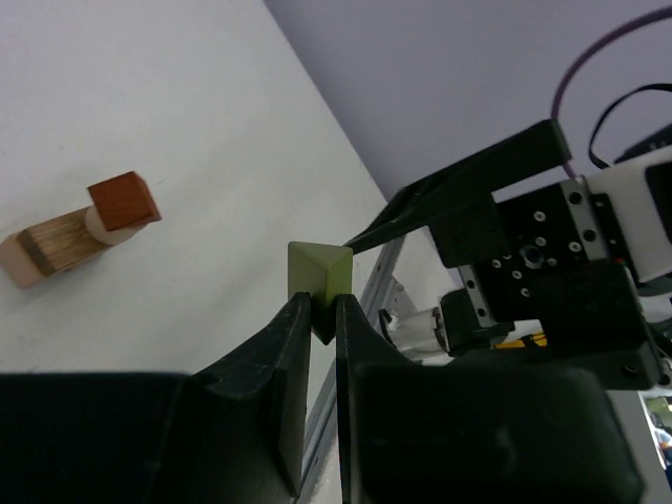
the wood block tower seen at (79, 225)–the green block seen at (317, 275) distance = 19.5 centimeters
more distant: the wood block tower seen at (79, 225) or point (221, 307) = point (221, 307)
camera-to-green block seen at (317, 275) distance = 15.5 centimeters
